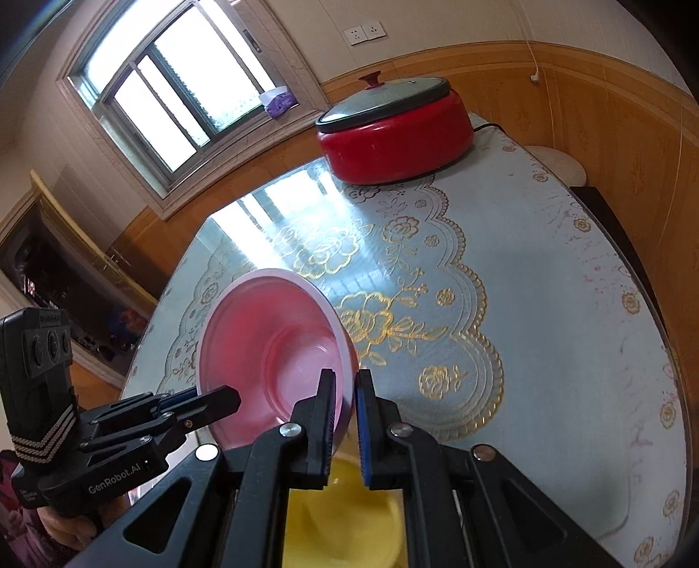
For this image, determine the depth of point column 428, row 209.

approximately 387 mm

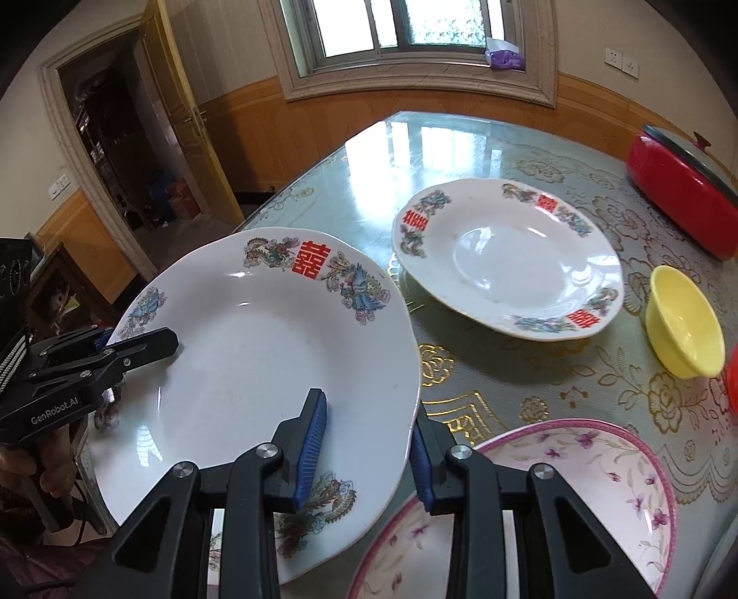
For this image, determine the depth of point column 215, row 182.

approximately 1588 mm

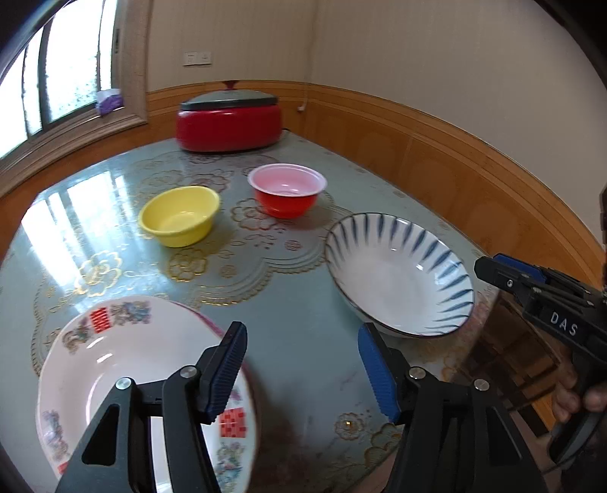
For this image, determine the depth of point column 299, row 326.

approximately 229 mm

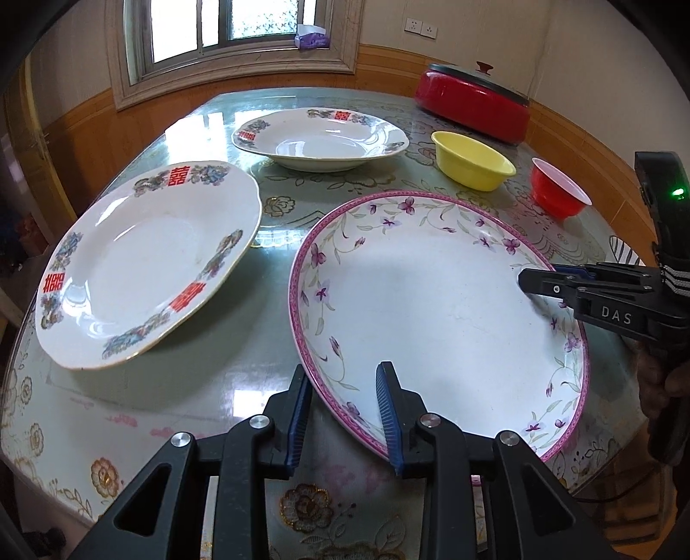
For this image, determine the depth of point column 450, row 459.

approximately 61 mm

